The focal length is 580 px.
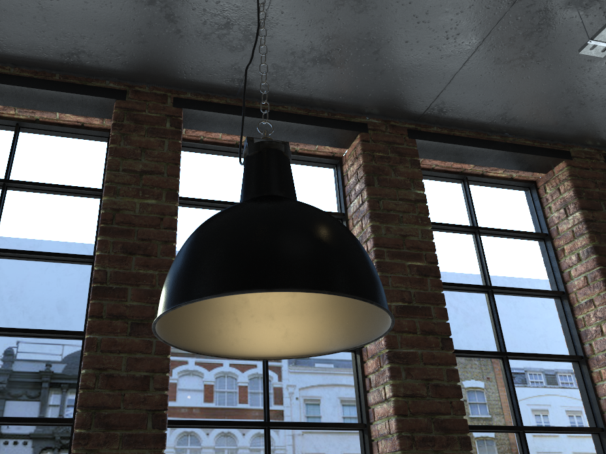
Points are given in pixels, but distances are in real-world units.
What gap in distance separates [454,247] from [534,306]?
0.51 meters

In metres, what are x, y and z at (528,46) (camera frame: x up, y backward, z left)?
(0.81, -2.64, -1.00)

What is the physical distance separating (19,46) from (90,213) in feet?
2.62

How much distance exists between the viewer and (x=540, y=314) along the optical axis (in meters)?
3.16

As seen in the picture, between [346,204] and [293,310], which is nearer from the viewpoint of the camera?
[293,310]

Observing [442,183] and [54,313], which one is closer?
[54,313]

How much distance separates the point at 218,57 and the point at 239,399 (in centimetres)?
150

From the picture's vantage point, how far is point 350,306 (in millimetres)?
1467

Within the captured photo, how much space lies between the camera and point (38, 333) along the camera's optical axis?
2.28 meters

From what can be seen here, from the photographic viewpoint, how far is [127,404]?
6.68ft

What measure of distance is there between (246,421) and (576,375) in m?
1.73

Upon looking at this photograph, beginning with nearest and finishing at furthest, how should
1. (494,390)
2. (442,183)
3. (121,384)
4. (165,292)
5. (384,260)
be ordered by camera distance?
(165,292) < (121,384) < (384,260) < (494,390) < (442,183)

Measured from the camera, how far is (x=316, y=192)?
10.0 ft

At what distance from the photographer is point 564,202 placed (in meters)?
3.29

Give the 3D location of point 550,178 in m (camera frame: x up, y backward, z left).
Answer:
(0.28, -3.41, -1.40)

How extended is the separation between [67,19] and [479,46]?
1781 millimetres

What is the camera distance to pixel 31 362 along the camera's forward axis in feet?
7.38

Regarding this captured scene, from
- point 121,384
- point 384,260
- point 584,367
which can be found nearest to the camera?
point 121,384

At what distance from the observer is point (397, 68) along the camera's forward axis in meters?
2.71

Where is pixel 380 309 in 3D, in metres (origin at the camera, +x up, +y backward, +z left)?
(-0.19, -1.35, -0.18)

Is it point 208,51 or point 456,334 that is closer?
point 208,51

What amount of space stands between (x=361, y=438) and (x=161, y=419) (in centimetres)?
94

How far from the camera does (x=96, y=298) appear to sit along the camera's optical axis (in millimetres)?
2156
